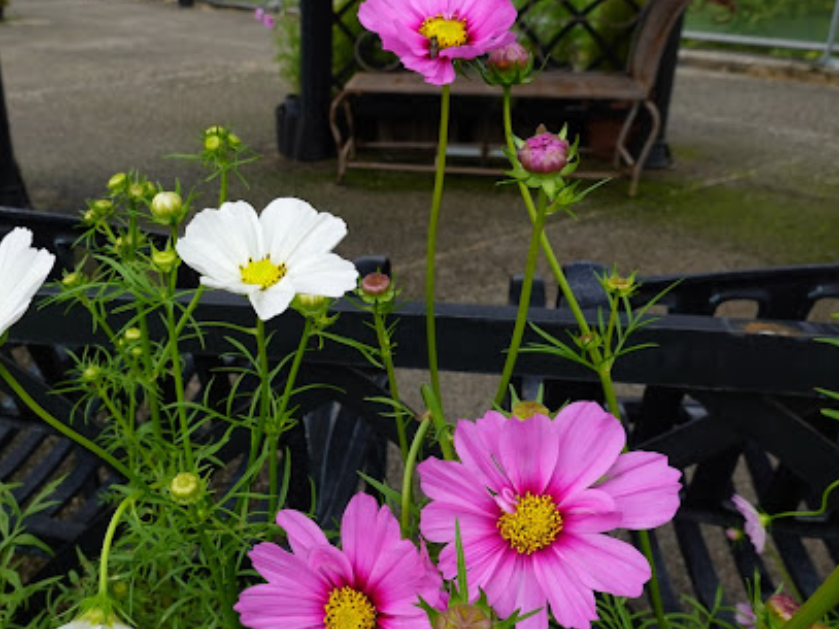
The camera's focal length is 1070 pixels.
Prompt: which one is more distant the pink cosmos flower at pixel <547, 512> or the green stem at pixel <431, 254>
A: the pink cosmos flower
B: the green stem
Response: B

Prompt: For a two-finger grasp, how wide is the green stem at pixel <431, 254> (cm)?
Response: 0.3 cm

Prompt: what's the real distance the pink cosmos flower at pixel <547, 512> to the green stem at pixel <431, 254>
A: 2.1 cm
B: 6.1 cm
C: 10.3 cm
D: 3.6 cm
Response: C

